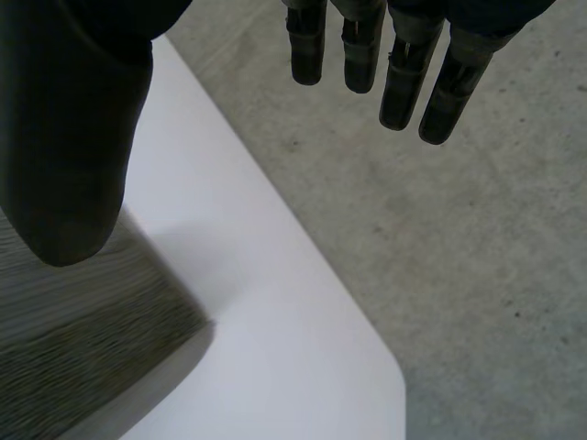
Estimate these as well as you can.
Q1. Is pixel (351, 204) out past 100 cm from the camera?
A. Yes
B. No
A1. B. No

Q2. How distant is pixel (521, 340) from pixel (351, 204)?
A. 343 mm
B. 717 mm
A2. A. 343 mm

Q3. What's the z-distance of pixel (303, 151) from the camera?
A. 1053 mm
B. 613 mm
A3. B. 613 mm

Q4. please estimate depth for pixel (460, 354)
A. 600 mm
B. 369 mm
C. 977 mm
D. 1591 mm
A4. A. 600 mm

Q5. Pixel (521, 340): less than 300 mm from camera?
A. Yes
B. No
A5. B. No

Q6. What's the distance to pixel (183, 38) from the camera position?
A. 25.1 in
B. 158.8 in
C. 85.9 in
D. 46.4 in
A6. A. 25.1 in

